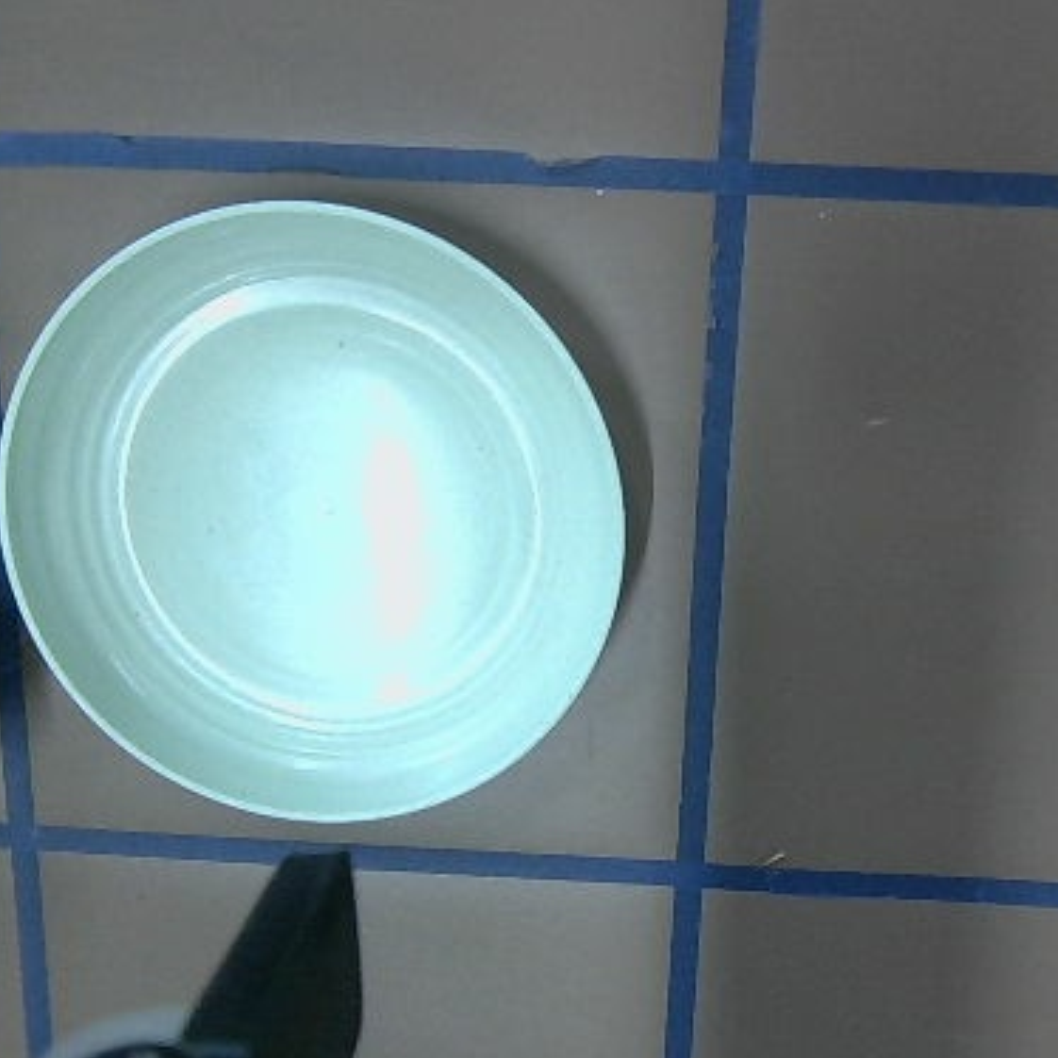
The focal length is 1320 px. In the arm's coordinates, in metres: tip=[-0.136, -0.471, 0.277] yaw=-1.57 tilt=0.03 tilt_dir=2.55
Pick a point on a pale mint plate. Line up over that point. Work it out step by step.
Pale mint plate: pixel (315, 530)
Spot straight below the gripper: (728, 477)
Gap right in the picture ≈ -0.134 m
Gap up in the picture ≈ -0.015 m
Picture right, in the arm's axes = (cos(yaw), sin(yaw)) = (cos(-1.57), sin(-1.57)) = (0.001, -1.000)
Picture up, in the arm's axes = (-sin(yaw), cos(yaw)) = (1.000, 0.001)
Move = gap right × picture right + gap up × picture up = -0.134 × (0.001, -1.000) + (-0.015) × (1.000, 0.001) = (-0.015, 0.134) m
Goal = tip + move = (-0.136, -0.471) + (-0.015, 0.134) = (-0.151, -0.337) m
Length of the move = √((-0.015)² + 0.134²) = 0.135 m
Lined up already (within 0.02 m)? 0.135 ≥ 0.02, so no
